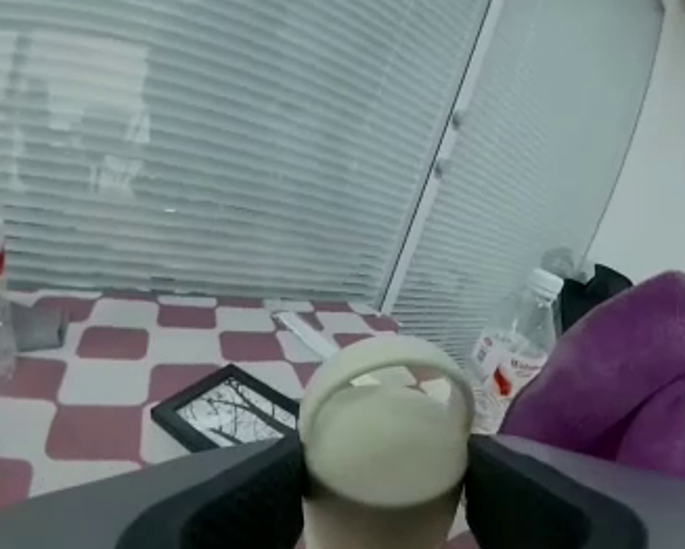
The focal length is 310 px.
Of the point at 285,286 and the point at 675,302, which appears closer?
the point at 675,302

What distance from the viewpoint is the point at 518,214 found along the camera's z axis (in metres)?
0.840

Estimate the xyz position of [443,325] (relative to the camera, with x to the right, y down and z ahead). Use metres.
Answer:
(0.292, 0.151, 0.885)

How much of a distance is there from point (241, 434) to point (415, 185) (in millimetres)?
560

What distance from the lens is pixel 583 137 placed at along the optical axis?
0.846 meters

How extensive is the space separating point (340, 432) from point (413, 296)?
0.710 meters

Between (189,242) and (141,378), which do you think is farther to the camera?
(189,242)

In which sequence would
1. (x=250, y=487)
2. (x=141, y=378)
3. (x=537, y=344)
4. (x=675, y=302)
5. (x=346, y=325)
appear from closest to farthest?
(x=250, y=487)
(x=675, y=302)
(x=537, y=344)
(x=141, y=378)
(x=346, y=325)

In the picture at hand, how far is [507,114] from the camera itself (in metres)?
0.659

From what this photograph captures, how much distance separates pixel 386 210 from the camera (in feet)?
2.100

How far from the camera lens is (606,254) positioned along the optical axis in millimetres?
1137

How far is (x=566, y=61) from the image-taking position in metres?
0.672

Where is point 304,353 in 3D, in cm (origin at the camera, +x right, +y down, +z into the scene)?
(-5.6, 11.3, 45.0)

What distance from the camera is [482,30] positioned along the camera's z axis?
0.527 meters

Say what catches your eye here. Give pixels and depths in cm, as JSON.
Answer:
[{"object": "cream drink container", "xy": [384, 462], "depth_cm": 8.1}]

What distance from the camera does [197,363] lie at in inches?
14.47

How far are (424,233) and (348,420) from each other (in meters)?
0.655

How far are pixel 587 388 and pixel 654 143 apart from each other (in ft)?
5.415
